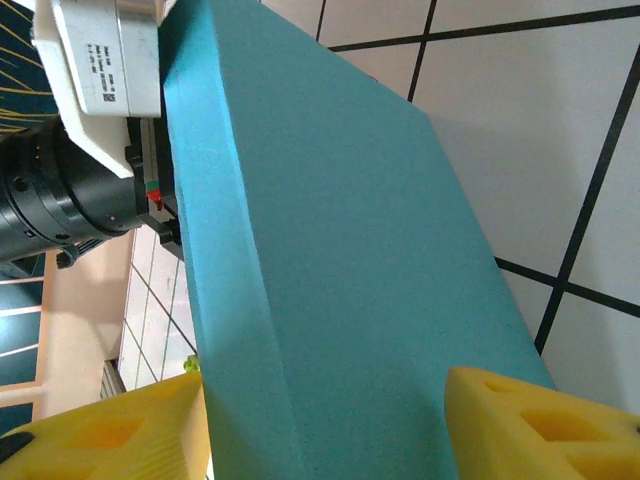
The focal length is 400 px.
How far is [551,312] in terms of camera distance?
155 mm

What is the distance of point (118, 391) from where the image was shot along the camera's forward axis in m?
0.681

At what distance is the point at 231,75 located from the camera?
0.103 m

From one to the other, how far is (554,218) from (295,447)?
139 millimetres

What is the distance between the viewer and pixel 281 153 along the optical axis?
0.102 m

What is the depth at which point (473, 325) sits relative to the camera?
0.133 m

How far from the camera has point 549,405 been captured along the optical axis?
70 mm

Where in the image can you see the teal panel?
[340,260]

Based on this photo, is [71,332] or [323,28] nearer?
[323,28]

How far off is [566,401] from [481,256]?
0.100m

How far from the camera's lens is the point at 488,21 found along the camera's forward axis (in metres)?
0.180

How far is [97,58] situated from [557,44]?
16.7 cm

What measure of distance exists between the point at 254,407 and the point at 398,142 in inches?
4.91

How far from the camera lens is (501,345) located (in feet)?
0.462

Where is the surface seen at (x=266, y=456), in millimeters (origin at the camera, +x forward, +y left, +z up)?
(69, 9, -37)

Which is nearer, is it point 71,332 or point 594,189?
point 594,189

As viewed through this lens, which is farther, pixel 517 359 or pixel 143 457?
pixel 517 359

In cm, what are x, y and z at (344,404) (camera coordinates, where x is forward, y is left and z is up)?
(7.6, -0.5, -3.1)
